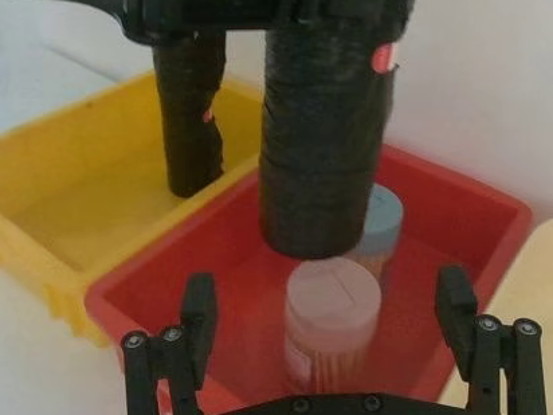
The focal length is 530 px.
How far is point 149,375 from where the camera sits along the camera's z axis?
14.2 cm

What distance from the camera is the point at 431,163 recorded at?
411mm

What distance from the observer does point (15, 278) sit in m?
0.401

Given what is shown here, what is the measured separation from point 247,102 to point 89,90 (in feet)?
0.726

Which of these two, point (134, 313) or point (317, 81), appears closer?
point (317, 81)

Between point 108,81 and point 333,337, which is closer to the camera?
point 333,337

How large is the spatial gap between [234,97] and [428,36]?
200mm

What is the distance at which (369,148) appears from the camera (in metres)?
0.204

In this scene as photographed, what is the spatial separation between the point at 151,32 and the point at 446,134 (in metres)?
0.315

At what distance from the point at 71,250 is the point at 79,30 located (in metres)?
0.354

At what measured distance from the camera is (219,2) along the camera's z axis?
0.142 metres

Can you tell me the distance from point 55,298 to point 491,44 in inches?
13.07

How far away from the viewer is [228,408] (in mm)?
257

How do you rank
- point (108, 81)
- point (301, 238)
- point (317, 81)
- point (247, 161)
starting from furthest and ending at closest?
point (108, 81), point (247, 161), point (301, 238), point (317, 81)

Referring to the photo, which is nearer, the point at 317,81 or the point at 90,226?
the point at 317,81

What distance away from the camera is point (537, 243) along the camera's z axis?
1.177ft

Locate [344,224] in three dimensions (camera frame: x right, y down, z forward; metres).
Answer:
(0.029, 0.007, 0.226)

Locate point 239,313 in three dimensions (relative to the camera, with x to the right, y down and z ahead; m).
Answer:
(-0.025, 0.074, 0.378)

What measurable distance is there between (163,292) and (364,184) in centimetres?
18.1

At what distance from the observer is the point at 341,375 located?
0.301 m

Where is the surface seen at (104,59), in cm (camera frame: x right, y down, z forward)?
(-21.3, -18.3, 65.1)

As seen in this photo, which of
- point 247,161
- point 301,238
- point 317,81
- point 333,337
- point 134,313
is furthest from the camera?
point 247,161

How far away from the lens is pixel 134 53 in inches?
23.89
